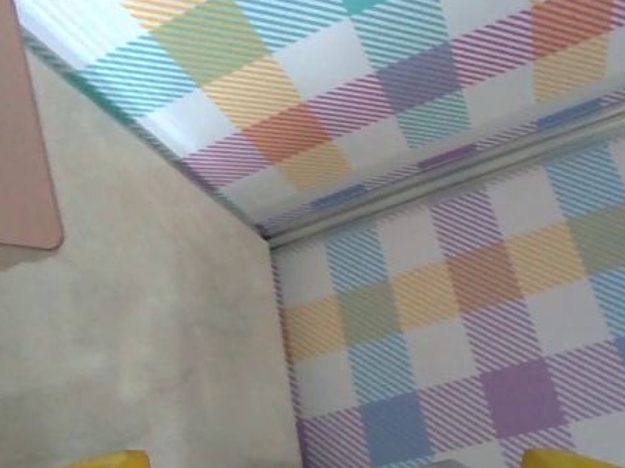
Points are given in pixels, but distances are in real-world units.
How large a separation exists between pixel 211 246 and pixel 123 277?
190 millimetres

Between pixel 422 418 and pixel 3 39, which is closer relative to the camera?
pixel 3 39

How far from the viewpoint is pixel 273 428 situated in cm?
67.0

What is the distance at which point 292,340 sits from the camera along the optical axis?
33.53 inches

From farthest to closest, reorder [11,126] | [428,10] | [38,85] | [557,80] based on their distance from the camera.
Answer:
[557,80] → [428,10] → [38,85] → [11,126]

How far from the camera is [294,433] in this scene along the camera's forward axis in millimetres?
719

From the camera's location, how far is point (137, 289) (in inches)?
20.12

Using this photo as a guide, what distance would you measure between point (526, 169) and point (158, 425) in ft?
2.036

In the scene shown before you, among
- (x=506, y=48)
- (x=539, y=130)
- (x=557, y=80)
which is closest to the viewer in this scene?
(x=506, y=48)

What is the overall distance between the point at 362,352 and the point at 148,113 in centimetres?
43.9

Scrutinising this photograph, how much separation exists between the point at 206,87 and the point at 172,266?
0.643ft

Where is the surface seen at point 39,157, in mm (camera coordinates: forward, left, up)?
(323, 156, 44)

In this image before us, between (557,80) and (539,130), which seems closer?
(557,80)

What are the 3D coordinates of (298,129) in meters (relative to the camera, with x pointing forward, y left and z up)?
(0.700, 0.017, 0.130)

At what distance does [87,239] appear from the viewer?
0.470 metres

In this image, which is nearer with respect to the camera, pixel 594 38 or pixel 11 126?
pixel 11 126

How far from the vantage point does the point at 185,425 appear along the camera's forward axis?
50.5 centimetres

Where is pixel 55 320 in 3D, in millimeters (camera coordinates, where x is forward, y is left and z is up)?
(404, 189, -64)

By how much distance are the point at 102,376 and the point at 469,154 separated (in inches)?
23.58

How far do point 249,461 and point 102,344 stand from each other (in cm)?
23.9

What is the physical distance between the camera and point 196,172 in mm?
732

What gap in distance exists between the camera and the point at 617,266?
0.712 m

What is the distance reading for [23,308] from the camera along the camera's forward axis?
0.381 meters
